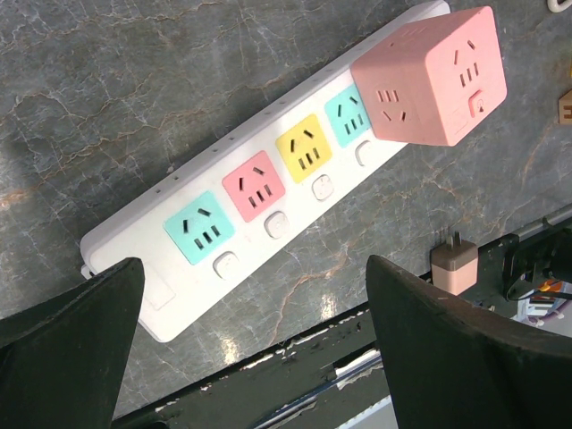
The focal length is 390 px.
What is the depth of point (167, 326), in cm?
23.1
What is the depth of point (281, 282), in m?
0.304
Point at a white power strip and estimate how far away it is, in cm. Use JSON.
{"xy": [224, 212], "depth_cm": 23.1}
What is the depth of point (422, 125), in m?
0.230
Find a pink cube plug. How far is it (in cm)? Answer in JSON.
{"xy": [429, 75], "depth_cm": 20.4}
